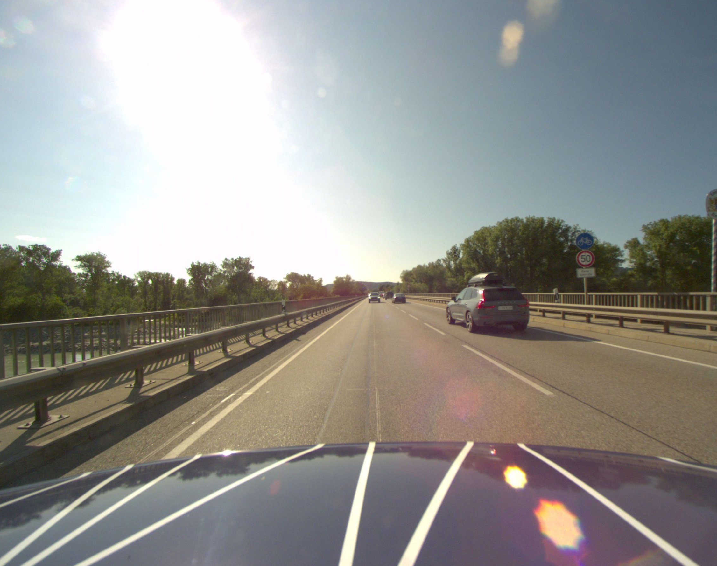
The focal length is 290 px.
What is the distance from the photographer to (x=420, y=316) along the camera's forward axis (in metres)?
17.7

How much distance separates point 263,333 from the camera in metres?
9.98

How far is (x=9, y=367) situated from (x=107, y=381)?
4.58ft

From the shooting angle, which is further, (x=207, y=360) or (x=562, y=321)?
(x=562, y=321)

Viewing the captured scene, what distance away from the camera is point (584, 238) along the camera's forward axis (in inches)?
384

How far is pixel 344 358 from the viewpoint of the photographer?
7353mm

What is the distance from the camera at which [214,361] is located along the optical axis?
22.6ft

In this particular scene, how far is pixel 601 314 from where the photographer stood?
28.7 ft

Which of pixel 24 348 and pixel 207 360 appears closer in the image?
pixel 24 348

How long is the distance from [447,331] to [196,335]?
838 cm

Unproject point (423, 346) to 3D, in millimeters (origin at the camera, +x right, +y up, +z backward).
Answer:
(1929, -1878, -8308)

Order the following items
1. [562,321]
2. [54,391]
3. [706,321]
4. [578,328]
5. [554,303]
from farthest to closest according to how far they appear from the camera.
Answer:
[554,303], [562,321], [578,328], [706,321], [54,391]

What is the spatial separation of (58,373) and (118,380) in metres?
1.59

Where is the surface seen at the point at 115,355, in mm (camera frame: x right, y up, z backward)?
(-4561, -1366, -5624)

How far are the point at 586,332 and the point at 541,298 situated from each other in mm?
5633

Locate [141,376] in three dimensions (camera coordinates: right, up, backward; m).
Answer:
(-3.15, -1.37, -4.32)

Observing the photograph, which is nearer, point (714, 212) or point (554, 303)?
point (714, 212)

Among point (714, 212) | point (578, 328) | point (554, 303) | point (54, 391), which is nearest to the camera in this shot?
point (54, 391)

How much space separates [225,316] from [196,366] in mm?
3618

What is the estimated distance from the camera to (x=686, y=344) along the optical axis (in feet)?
20.1

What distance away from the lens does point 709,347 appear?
5802mm

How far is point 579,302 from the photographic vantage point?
11.4 meters

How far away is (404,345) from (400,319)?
7994 mm
